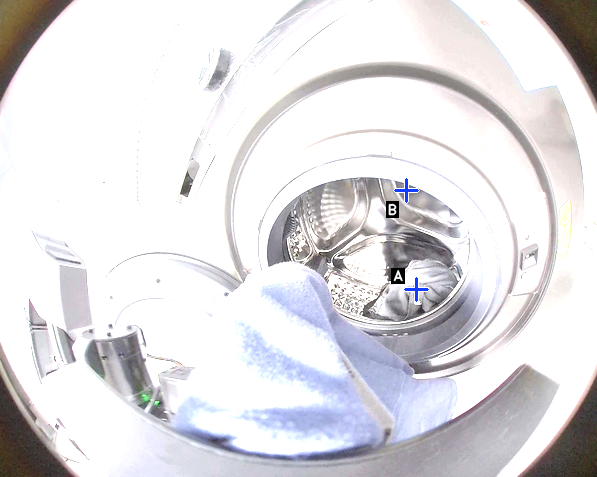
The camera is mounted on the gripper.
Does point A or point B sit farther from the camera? Point B.
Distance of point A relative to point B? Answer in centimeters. 22.5 centimetres.
